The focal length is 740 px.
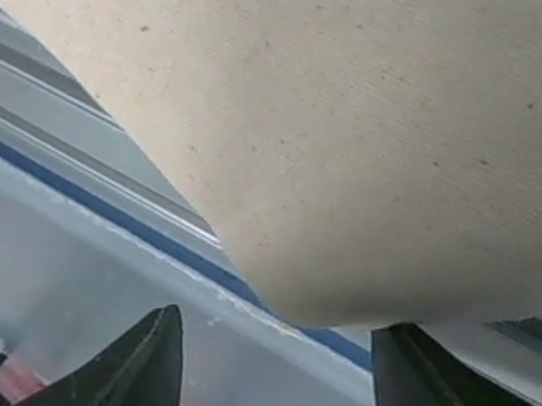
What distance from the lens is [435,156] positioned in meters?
0.093

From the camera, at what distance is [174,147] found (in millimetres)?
129

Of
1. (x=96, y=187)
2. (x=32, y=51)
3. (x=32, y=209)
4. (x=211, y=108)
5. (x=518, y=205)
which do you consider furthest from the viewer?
(x=32, y=209)

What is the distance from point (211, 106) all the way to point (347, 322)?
5.3 centimetres

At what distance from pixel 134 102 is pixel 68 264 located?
0.151 metres

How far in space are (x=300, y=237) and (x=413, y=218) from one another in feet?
0.087

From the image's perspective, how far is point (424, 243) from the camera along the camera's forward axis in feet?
0.354

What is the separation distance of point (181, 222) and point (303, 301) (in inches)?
1.76

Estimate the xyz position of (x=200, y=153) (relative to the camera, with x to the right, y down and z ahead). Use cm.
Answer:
(-1.2, -0.8, 12.5)

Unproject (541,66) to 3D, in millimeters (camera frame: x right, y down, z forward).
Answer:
(27, -14, 75)

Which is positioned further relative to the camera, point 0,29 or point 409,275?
point 0,29

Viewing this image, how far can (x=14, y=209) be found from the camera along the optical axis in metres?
0.252

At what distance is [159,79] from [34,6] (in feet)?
0.085

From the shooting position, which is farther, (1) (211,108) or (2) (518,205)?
(1) (211,108)

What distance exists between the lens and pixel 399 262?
11.5 centimetres

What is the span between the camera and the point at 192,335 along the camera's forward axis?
0.235 meters

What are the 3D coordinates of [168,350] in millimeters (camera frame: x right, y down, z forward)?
(-18, 26, 130)

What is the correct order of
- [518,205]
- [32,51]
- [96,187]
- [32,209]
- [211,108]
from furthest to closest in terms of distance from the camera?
[32,209], [96,187], [32,51], [211,108], [518,205]

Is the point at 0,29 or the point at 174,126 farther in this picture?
the point at 0,29

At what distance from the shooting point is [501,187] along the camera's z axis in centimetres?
9.0

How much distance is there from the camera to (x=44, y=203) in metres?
0.212

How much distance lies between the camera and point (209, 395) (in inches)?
11.45
